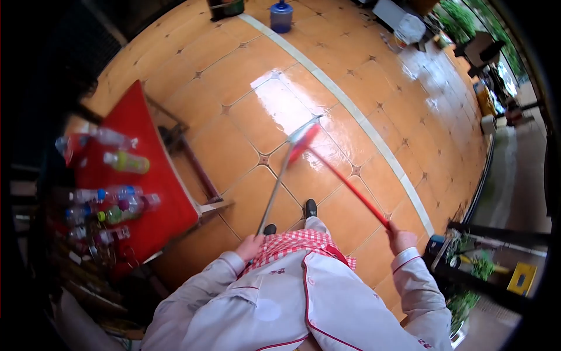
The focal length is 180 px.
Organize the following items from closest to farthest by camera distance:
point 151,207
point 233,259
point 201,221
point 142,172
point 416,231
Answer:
point 233,259
point 151,207
point 142,172
point 201,221
point 416,231

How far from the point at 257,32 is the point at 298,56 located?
488mm

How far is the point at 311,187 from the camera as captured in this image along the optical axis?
1333mm

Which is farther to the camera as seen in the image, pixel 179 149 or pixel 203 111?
pixel 203 111

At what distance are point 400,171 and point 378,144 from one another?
30.6 cm

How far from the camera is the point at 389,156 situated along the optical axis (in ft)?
4.259

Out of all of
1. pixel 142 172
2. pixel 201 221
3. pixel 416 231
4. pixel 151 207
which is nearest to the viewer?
pixel 151 207

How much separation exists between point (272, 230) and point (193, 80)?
1.450m

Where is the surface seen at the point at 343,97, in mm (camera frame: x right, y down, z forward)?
(492, -653, 1331)

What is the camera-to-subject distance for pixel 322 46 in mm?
1672

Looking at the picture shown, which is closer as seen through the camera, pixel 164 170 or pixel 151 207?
pixel 151 207

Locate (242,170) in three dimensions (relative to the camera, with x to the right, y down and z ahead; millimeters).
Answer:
(-309, -48, 1327)

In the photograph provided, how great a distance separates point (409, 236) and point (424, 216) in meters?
1.325

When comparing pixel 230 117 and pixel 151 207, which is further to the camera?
pixel 230 117

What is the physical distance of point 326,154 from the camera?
129.9 cm

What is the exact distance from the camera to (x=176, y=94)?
1.358 m

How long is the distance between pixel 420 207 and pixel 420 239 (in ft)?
1.026

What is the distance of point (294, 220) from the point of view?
124.1cm

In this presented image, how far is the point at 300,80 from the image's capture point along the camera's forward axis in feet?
4.378

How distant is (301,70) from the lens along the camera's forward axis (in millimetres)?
1341

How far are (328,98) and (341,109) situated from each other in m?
0.137

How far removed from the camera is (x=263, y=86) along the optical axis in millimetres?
1311

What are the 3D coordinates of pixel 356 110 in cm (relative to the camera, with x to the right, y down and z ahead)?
(57.9, -53.1, 130.7)
